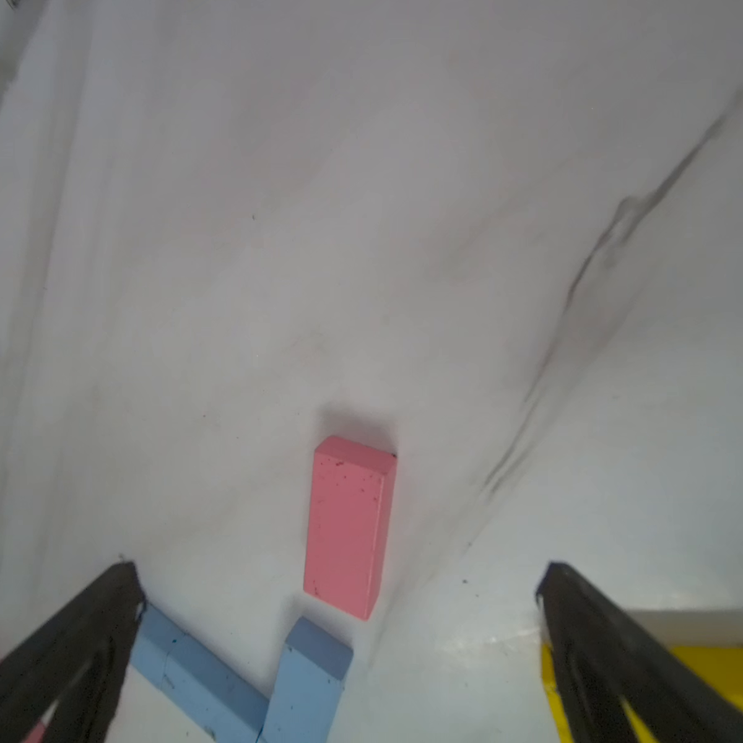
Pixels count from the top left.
* **the yellow block at (735, 669) horizontal side vs hand:** right
* **fingertips to the pink block at (351, 468):** 2.3 inches
* **tool tip to the yellow block at (735, 669) along axis:** 0.3 inches
* **up-down alignment to the yellow block at (735, 669), tool frame:** down: 1.5 inches
